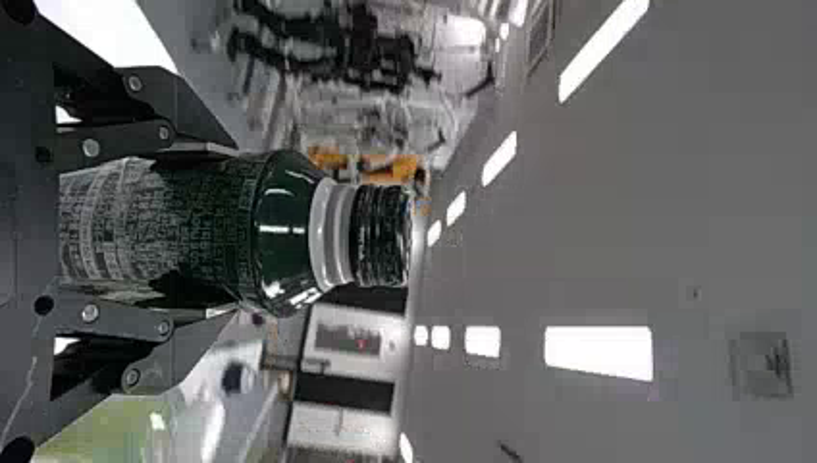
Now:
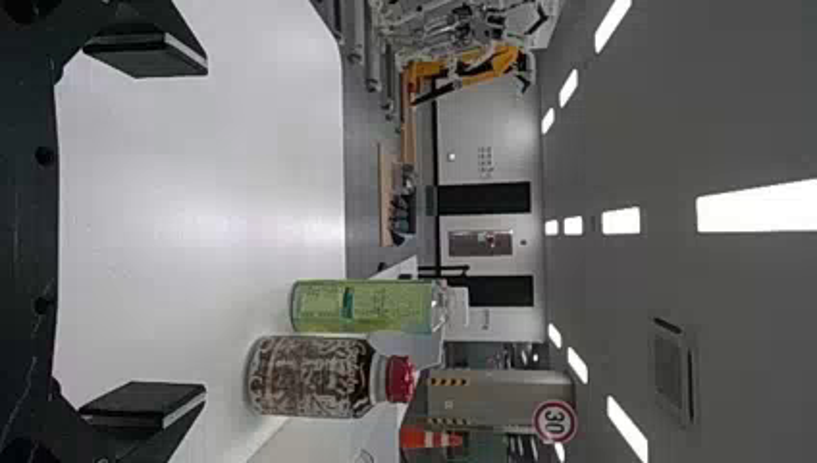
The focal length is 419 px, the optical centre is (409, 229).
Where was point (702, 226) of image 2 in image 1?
[548, 359]
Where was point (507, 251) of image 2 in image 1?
[374, 353]
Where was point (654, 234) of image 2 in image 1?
[508, 358]
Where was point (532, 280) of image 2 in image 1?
[394, 388]
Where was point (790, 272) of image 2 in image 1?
[613, 413]
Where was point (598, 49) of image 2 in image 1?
[484, 183]
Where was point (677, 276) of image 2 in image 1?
[523, 403]
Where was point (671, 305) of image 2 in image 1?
[515, 432]
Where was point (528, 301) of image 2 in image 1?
[386, 410]
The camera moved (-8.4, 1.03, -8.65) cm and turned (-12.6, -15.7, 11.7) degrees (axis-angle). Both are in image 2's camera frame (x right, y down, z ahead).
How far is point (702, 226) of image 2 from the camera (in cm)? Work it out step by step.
Same point in image 1: (548, 359)
Lens distortion: small
Corrected for the turn = (548, 359) rotated by (12.6, 15.7, -11.7) degrees = (701, 229)
Disparity in y = 229 - 226 = 3 px, too small to triangulate
Depth ≈ 312.8 cm
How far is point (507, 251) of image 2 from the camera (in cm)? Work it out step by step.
Same point in image 1: (374, 353)
Lens distortion: small
Corrected for the turn = (374, 353) rotated by (12.6, 15.7, -11.7) degrees = (505, 252)
Disparity in x = 505 - 507 = -2 px, too small to triangulate
Depth ≈ 1058.1 cm
